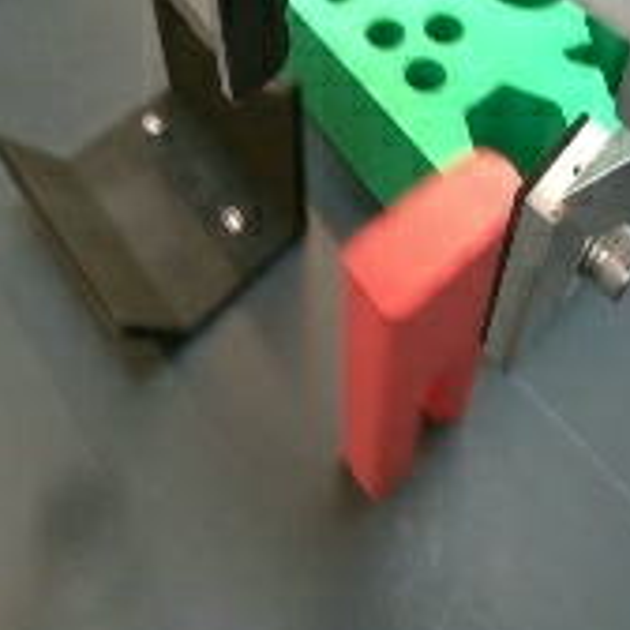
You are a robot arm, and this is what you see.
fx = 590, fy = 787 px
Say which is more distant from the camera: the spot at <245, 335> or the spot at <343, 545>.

The farther one is the spot at <245, 335>.

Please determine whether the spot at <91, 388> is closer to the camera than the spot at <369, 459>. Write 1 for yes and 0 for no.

0

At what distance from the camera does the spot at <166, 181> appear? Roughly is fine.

32 cm, roughly.

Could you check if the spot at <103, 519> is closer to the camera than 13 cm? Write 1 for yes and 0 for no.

0

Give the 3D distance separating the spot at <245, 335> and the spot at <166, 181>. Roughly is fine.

I'd say 9 cm.

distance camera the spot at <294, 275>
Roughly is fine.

Approximately 30 cm.

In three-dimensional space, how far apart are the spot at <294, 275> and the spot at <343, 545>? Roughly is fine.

Roughly 11 cm.

